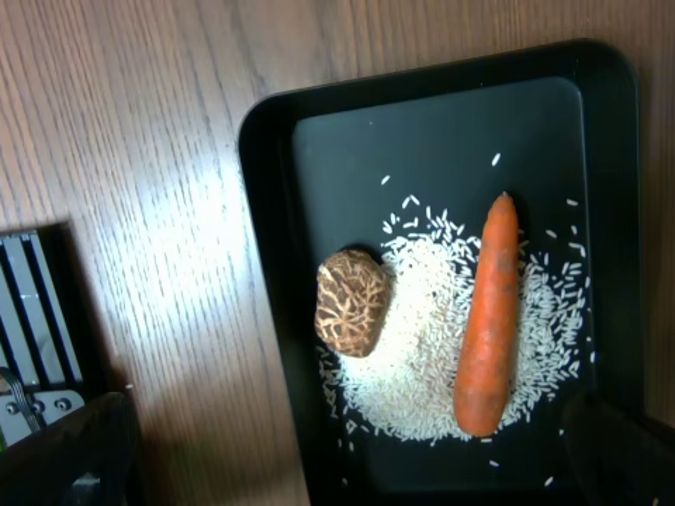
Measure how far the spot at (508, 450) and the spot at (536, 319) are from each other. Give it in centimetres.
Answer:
Approx. 9.0 centimetres.
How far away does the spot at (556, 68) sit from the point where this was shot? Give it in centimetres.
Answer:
Approx. 22.0 centimetres.
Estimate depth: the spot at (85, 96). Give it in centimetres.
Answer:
Approx. 27.9 centimetres.
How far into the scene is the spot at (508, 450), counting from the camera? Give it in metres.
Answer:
Approx. 0.286 metres.
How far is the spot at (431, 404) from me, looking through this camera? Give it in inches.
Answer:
Approx. 11.2 inches.
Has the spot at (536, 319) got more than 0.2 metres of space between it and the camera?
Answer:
Yep.
